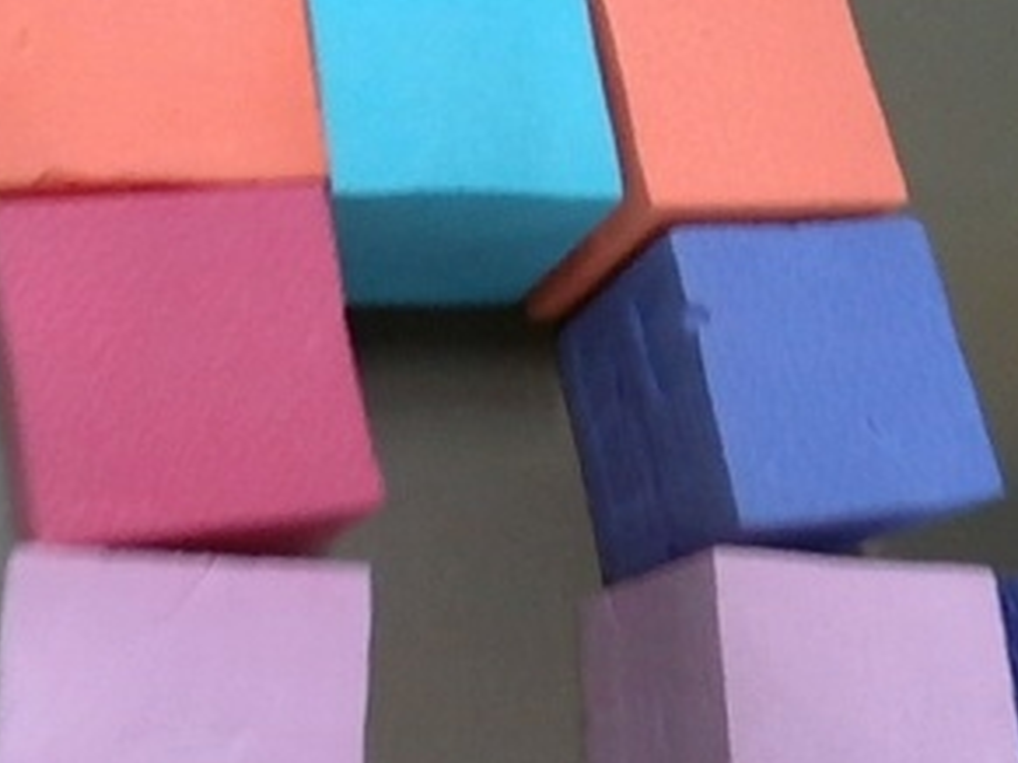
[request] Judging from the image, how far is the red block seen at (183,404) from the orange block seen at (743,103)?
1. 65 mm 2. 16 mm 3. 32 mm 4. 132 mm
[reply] 4
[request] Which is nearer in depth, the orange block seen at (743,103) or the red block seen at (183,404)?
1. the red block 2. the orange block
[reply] 1
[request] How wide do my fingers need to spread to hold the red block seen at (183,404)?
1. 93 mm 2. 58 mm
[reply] 2
